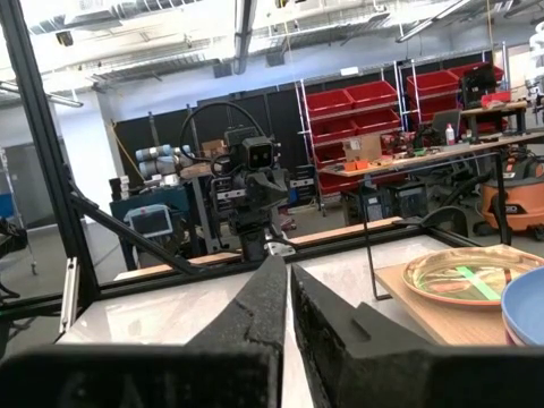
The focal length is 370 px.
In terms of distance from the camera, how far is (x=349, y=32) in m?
4.668

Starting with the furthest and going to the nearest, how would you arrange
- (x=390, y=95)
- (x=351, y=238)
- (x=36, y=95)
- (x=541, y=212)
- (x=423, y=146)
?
(x=390, y=95)
(x=423, y=146)
(x=541, y=212)
(x=351, y=238)
(x=36, y=95)

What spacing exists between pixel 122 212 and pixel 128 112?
7.999 feet

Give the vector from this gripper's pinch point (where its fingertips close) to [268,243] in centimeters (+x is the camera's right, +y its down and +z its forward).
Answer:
(-1.2, 6.2, 65.6)

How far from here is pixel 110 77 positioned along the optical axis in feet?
14.006

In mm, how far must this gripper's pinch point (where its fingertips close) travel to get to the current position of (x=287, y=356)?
367

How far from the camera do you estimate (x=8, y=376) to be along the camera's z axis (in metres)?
0.035

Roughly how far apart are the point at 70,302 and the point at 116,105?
4.374m

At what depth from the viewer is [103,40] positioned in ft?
12.815

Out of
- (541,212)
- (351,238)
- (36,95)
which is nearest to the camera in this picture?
(36,95)

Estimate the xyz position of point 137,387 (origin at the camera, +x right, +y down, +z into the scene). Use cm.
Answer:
(-1.4, 1.9, 3.6)

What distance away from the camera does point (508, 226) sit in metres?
2.624

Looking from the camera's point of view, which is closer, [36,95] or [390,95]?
[36,95]

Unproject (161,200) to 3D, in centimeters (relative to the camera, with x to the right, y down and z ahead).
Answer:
(-79.9, -2.9, 260.5)

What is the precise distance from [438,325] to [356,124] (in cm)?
376.0

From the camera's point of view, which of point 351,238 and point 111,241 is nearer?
point 351,238

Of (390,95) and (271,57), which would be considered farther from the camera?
(271,57)

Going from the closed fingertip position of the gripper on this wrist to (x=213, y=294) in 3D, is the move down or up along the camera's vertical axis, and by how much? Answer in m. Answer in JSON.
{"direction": "down", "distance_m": 0.143}

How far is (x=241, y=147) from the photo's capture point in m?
0.648

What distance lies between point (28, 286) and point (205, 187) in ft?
6.348

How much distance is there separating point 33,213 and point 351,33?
4.340m

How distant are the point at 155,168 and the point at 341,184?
5.614 ft

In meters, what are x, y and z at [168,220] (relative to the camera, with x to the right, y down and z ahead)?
(-0.730, 0.115, 2.537)

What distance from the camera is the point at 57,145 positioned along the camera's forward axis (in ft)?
2.190

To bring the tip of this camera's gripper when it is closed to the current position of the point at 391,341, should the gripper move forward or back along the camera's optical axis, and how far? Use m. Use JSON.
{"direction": "back", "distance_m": 0.049}

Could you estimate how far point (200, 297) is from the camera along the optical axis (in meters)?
0.653

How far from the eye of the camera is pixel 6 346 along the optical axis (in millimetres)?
2277
